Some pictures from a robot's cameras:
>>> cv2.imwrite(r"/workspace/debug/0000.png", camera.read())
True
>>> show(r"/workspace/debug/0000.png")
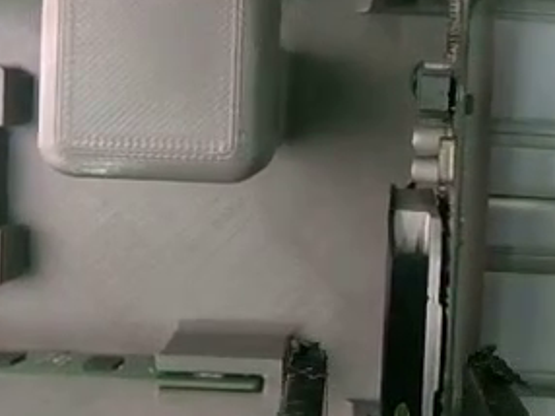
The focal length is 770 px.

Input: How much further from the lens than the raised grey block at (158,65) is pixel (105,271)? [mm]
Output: about 151 mm
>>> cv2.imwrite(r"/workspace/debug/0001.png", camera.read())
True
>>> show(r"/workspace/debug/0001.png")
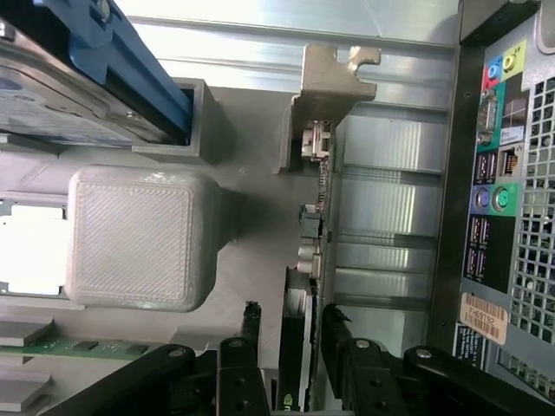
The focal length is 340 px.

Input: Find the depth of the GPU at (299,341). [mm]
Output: about 133 mm
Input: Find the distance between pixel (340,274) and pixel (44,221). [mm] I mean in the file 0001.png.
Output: about 176 mm
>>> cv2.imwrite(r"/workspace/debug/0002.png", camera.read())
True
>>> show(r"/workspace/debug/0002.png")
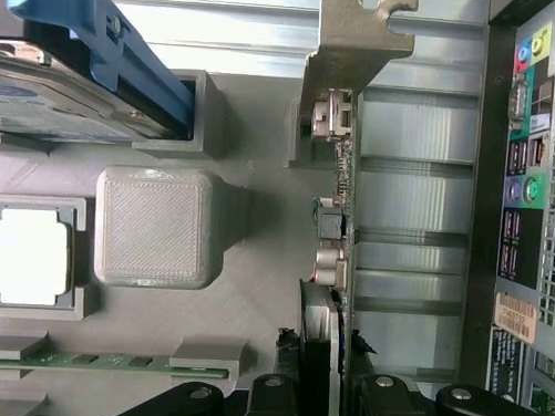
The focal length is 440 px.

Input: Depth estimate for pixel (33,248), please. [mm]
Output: about 230 mm
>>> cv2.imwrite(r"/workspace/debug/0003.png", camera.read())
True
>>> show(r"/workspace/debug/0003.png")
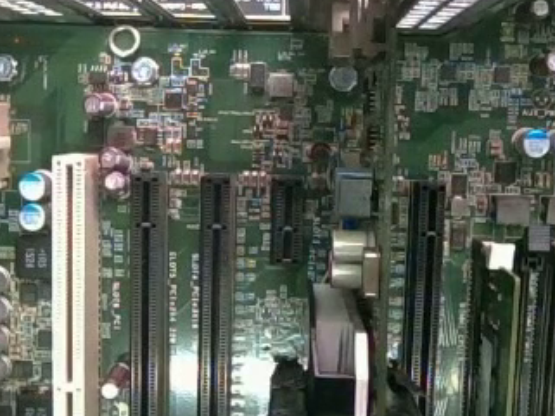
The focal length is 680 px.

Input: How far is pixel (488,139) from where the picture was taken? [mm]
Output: about 199 mm
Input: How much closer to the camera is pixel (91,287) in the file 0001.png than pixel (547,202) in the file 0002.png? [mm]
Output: 117 mm
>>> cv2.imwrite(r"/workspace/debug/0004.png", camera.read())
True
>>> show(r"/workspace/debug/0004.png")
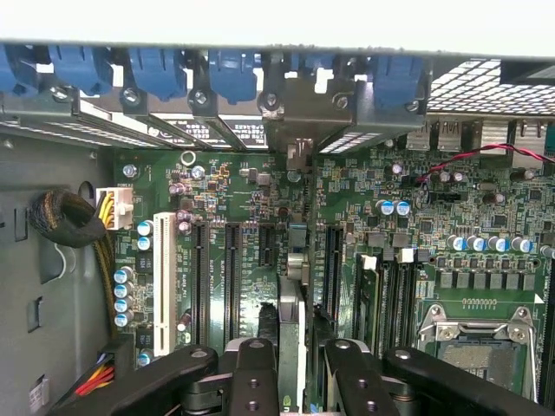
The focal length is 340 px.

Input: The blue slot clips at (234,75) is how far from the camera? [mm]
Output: about 86 mm
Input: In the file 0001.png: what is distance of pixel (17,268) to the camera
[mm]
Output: about 189 mm
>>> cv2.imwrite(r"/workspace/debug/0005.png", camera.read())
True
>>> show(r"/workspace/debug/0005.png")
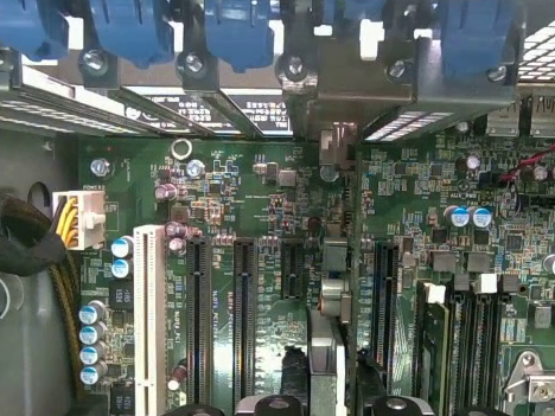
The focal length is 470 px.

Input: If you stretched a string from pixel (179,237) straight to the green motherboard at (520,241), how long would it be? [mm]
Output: about 149 mm
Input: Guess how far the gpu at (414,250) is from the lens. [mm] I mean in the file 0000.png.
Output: about 162 mm
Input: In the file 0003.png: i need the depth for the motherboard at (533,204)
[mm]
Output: about 200 mm
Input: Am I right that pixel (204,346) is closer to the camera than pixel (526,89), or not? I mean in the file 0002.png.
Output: no
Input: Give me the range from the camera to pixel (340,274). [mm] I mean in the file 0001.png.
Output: about 216 mm
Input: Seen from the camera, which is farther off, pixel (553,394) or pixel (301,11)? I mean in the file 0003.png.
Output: pixel (553,394)
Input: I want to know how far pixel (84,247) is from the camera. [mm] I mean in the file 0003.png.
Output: about 197 mm
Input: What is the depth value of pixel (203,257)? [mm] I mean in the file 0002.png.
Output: about 101 mm
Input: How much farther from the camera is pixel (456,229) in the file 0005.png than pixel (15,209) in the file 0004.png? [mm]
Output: 61 mm
